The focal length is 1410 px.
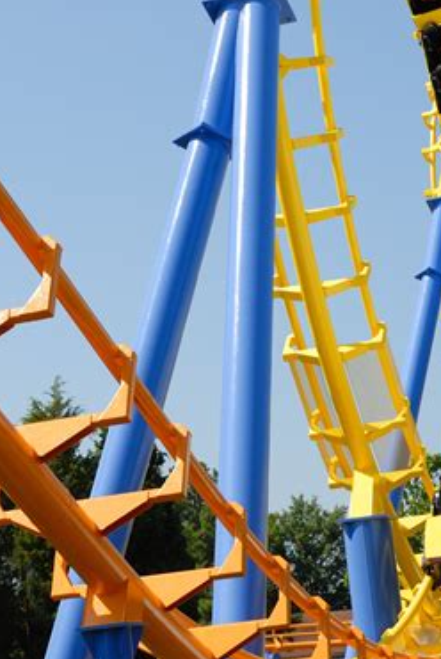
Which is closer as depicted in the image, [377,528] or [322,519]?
[377,528]

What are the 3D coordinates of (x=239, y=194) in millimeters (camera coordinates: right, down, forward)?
(92, -666, 6919)

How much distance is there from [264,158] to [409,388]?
5110 millimetres

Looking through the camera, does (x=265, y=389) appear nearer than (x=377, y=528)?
Yes

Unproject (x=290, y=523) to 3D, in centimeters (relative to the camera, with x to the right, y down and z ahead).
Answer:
(228, 625, 4610)

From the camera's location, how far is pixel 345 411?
841 cm

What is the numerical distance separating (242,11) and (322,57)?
5.08 ft

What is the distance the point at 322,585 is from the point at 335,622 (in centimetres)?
3992

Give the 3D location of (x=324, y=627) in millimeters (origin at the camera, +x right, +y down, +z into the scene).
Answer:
(435, 1243, 5974)

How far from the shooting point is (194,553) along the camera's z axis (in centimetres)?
3627

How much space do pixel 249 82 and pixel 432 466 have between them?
109ft

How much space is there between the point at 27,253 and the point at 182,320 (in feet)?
9.26

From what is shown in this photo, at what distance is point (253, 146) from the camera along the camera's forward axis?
23.2ft

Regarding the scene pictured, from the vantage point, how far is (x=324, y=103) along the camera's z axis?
30.7 ft

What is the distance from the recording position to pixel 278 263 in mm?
9347

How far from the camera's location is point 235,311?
261 inches

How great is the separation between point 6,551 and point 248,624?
23516 millimetres

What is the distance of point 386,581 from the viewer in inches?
303

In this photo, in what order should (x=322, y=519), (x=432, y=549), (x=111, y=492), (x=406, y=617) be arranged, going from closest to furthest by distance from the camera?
1. (x=111, y=492)
2. (x=406, y=617)
3. (x=432, y=549)
4. (x=322, y=519)

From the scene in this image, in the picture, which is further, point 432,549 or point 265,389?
point 432,549

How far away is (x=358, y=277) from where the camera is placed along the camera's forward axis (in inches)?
365

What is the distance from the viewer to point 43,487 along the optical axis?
172 inches

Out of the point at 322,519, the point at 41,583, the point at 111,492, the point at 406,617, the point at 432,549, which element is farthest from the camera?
the point at 322,519
